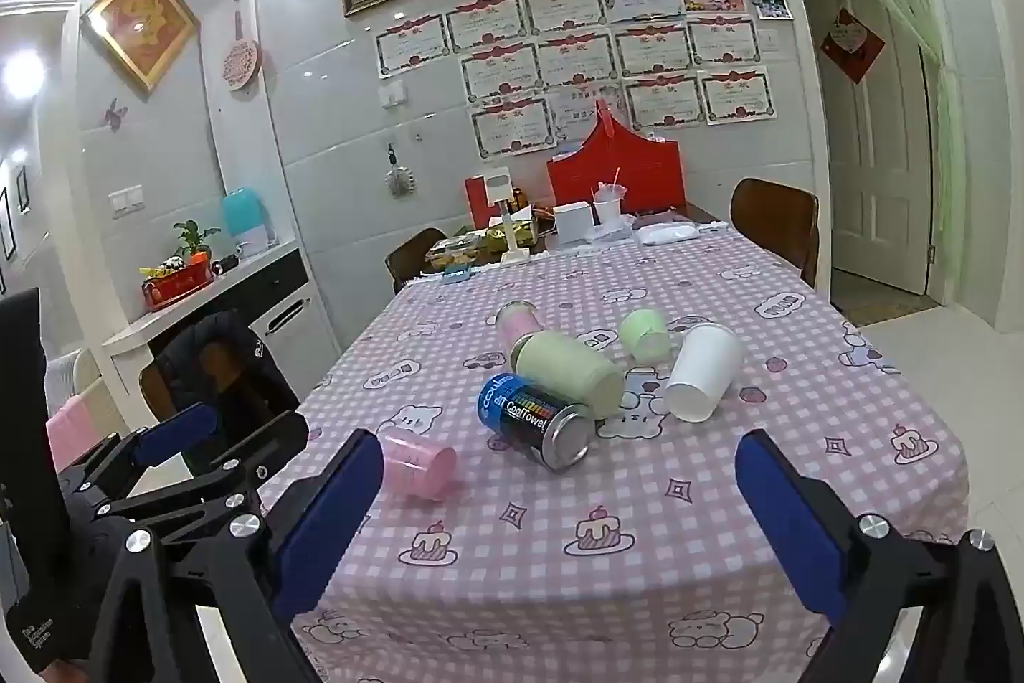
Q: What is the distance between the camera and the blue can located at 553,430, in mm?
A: Around 373 mm.
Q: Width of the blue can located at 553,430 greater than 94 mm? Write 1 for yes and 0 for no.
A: 0
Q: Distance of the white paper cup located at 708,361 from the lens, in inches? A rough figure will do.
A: That's 16 in.
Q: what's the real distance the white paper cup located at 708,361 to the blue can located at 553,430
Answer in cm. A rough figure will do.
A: Straight line: 17 cm.
